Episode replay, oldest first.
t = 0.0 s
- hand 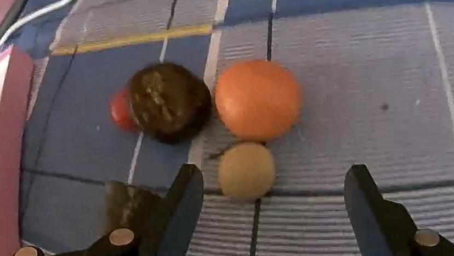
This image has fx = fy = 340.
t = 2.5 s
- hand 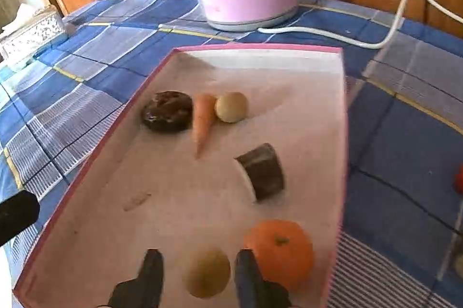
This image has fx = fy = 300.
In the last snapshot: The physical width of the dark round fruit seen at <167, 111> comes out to 5 cm.
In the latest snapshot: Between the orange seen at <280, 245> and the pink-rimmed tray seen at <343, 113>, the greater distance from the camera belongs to the pink-rimmed tray.
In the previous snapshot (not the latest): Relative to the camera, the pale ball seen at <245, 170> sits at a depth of 14 cm.
